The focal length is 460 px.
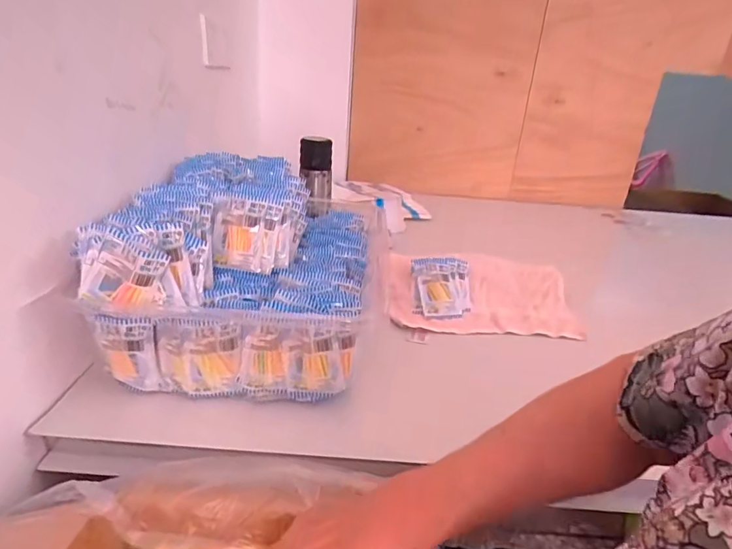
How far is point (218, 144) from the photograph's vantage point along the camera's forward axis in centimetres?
145.4

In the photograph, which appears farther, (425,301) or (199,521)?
(425,301)

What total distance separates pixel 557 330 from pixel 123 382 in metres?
0.601

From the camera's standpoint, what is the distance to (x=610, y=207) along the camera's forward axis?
1.561 m

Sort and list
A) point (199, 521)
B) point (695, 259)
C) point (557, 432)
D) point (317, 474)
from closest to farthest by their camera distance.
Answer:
point (557, 432), point (199, 521), point (317, 474), point (695, 259)

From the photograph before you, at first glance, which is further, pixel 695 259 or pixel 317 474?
pixel 695 259

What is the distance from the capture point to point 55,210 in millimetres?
987

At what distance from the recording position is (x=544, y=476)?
1.032 feet

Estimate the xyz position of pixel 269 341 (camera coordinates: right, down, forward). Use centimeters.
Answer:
(-10.1, 7.0, 48.3)

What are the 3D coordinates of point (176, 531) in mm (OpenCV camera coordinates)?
(-153, 208, 374)

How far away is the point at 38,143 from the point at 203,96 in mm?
476

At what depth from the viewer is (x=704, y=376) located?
26.0cm

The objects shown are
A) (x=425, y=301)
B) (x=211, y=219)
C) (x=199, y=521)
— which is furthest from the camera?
(x=425, y=301)

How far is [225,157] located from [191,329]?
15.26 inches

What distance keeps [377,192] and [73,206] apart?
0.728 metres

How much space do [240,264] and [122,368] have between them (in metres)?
0.183

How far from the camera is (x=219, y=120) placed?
1.370m

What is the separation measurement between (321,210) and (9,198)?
66.7cm

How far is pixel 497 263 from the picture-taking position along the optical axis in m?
0.854

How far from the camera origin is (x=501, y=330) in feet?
2.344

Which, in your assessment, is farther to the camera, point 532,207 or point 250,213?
point 532,207

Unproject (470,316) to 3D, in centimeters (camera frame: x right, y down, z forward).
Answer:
(16.9, 6.8, 74.5)

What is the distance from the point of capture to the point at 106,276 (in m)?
0.456
